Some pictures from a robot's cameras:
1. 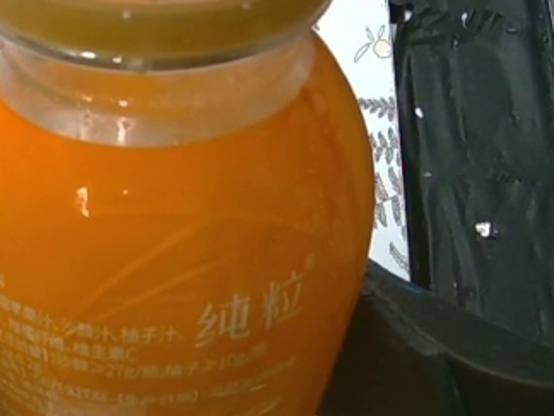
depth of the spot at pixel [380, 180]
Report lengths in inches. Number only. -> 10.8
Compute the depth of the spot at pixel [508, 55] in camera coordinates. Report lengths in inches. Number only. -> 11.8
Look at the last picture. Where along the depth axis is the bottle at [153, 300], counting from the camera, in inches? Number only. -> 2.8
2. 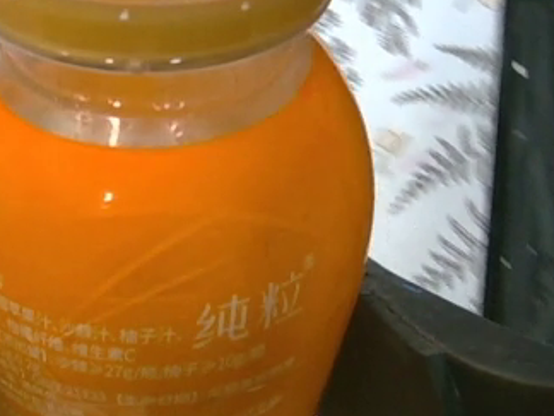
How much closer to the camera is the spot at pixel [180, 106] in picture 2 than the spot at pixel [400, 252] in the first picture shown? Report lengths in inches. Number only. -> 8.0
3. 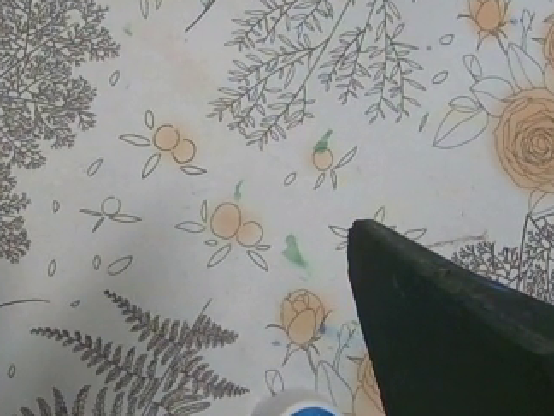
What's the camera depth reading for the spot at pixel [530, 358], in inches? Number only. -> 3.5
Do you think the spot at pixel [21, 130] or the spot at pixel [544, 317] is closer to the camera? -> spot at pixel [544, 317]
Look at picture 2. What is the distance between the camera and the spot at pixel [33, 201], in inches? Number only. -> 2.6
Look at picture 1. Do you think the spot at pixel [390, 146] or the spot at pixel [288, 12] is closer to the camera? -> spot at pixel [288, 12]
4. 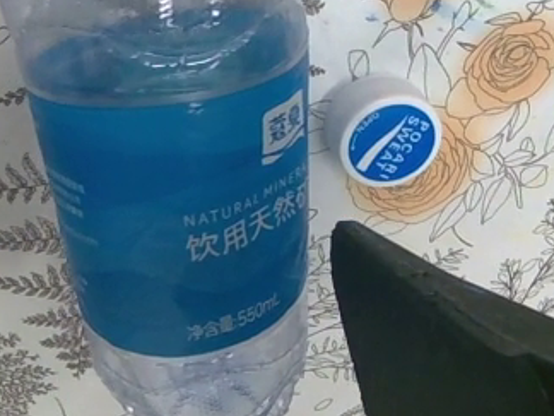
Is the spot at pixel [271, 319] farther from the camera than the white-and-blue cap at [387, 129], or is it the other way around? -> white-and-blue cap at [387, 129]
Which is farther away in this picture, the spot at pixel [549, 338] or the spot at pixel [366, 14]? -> spot at pixel [366, 14]
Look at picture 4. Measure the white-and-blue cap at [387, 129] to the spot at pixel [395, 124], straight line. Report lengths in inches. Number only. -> 0.1
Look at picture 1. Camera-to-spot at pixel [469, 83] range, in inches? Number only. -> 11.6
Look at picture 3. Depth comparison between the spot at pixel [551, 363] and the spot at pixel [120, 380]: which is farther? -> spot at pixel [120, 380]
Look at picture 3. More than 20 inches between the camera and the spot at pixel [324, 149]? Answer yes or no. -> no
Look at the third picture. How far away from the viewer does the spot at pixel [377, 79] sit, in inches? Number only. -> 10.3
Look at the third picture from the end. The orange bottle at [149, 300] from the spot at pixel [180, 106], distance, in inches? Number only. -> 0.8
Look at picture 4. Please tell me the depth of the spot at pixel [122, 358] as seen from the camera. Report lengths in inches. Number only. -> 6.3
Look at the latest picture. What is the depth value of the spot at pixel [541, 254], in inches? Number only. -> 9.8
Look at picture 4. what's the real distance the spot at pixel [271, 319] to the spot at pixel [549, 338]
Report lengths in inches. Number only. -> 3.2
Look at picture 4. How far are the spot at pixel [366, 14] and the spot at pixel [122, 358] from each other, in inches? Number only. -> 4.4
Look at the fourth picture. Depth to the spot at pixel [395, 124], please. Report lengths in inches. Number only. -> 7.5
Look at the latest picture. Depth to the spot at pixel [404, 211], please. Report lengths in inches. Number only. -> 8.9
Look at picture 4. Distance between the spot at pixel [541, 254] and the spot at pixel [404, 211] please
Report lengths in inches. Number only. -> 2.1
